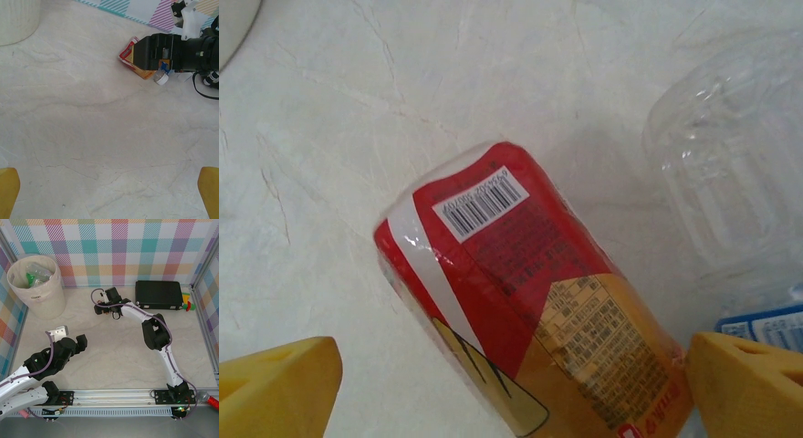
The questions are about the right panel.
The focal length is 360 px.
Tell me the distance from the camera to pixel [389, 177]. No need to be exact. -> The camera is 182 mm from pixel [389, 177].
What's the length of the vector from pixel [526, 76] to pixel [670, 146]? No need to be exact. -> About 79 mm, straight-line.
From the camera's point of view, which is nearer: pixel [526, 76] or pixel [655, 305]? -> Should be pixel [655, 305].
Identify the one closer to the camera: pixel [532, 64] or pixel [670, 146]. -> Pixel [670, 146] is closer to the camera.
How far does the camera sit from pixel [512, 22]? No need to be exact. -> Maybe 197 mm.
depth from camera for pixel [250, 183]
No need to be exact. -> 200 mm.
